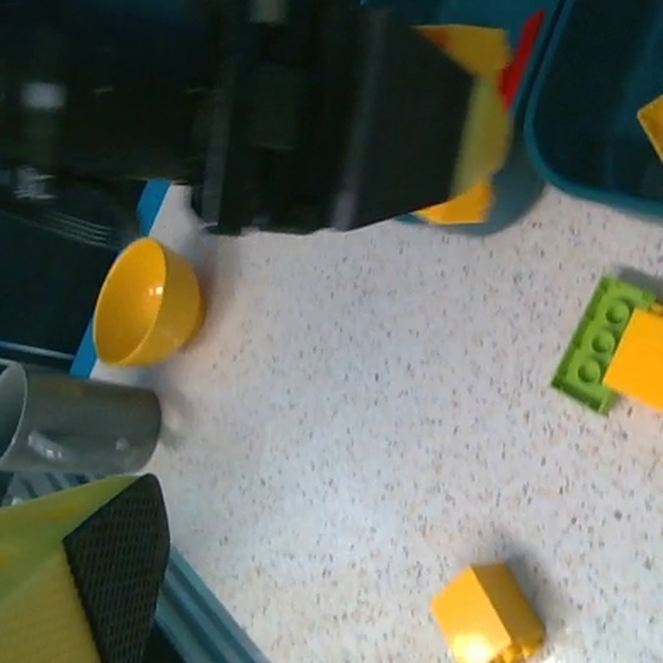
If the gripper moves left in the camera's view, relative to the small green brick at (582, 369) is it heading toward it or away from it?
away from it
Which answer, right or left, is the mistaken side of the gripper where the small green brick at (582, 369) sits in the camera view?
left
